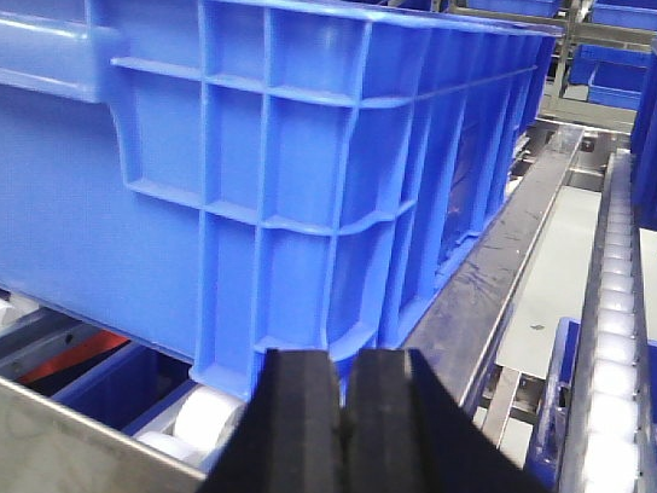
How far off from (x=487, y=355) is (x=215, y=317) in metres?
0.158

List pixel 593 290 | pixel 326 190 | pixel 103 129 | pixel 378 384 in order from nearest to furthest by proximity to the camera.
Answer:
pixel 378 384, pixel 326 190, pixel 103 129, pixel 593 290

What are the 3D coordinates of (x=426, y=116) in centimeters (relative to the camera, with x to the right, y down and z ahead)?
(4.4, -5.8, 26.5)

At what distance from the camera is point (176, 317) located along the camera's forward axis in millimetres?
270

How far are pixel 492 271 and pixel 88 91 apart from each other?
0.968ft

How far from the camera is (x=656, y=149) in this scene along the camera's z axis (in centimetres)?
54.9

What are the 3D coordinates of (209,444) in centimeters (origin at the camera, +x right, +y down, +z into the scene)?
(-4.7, 7.8, 24.2)

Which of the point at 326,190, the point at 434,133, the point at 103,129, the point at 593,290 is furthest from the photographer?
the point at 593,290

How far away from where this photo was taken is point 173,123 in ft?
0.758

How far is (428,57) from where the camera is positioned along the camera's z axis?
0.254 metres

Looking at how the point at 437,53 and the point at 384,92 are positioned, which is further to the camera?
the point at 437,53

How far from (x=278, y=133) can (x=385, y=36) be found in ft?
0.167

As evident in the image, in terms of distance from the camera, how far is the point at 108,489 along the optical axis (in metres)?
0.209

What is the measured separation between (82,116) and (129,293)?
0.265 feet

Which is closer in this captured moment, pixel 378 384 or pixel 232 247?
pixel 378 384

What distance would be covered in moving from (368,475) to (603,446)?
265 mm

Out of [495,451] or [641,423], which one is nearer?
[495,451]

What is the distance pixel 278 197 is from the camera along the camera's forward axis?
0.734 ft

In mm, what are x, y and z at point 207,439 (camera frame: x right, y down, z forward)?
(-48, 76, 241)

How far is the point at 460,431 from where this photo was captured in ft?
0.275

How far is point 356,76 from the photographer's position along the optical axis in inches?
8.05

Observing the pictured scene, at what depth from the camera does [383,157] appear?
0.229 m

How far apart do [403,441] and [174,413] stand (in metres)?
0.246
